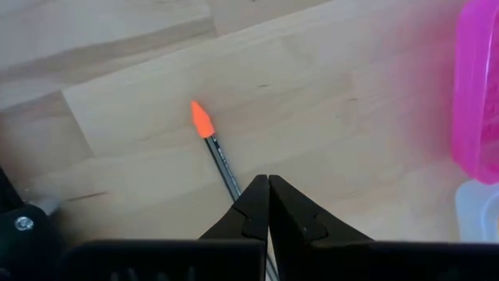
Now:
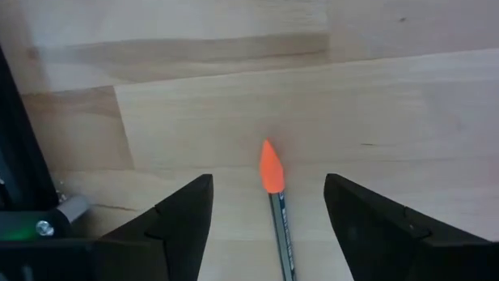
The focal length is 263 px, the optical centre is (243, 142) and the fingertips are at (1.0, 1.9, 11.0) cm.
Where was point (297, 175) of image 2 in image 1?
[221, 120]
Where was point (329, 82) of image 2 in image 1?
[222, 49]
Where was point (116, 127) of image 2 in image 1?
[70, 124]
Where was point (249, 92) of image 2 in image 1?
[168, 70]
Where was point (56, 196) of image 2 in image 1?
[23, 204]
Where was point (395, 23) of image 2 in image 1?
[251, 3]
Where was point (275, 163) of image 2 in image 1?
[203, 115]
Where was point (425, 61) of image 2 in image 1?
[278, 23]
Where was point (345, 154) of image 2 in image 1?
[249, 96]
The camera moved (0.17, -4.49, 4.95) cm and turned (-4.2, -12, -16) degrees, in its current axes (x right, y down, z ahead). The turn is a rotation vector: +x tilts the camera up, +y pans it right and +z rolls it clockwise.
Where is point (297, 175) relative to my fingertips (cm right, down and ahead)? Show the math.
Match in image 1: (221, 120)
Lens distortion: small
Corrected for the turn = (221, 120) rotated by (4.2, 12, 16) degrees = (285, 103)
Disparity in y = 103 - 175 = -72 px
Pixels from centre = 103 - 142 = -39 px
Depth = (focal length * move down - pixels from centre * move ahead) / disparity = (263 * (-4.49) - (-39) * 4.95) / (-72) = (-1180.87 - (-193.05)) / (-72) = -987.82 / (-72) = 13.7 cm
Right of the camera = (x - centre x) * depth / focal length = (297 - 243) * 13.7 / 263 = 2.8 cm
Down from the camera = (y - centre y) * depth / focal length = (175 - 142) * 13.7 / 263 = 1.7 cm
Offset = (right, down, depth) - fingertips = (2.8, 1.7, 13.7) - (1.0, 1.9, 11.0) = (1.8, -0.2, 2.7) cm
Between the fingers? no
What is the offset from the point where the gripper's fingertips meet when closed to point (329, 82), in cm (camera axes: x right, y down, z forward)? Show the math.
Match in image 1: (222, 49)
Lens distortion: small
Corrected for the turn = (222, 49) rotated by (4.2, 12, 16) degrees = (307, 31)
Disparity in y = 31 - 82 = -51 px
Pixels from centre = 31 - 142 = -111 px
Depth = (focal length * move down - pixels from centre * move ahead) / disparity = (263 * (-4.49) - (-111) * 4.95) / (-51) = (-1180.87 - (-549.45)) / (-51) = -631.42 / (-51) = 12.4 cm
Right of the camera = (x - centre x) * depth / focal length = (329 - 243) * 12.4 / 263 = 4.1 cm
Down from the camera = (y - centre y) * depth / focal length = (82 - 142) * 12.4 / 263 = -2.8 cm
Offset = (right, down, depth) - fingertips = (4.1, -2.8, 12.4) - (1.0, 1.9, 11.0) = (3.1, -4.7, 1.4) cm
Between the fingers? no
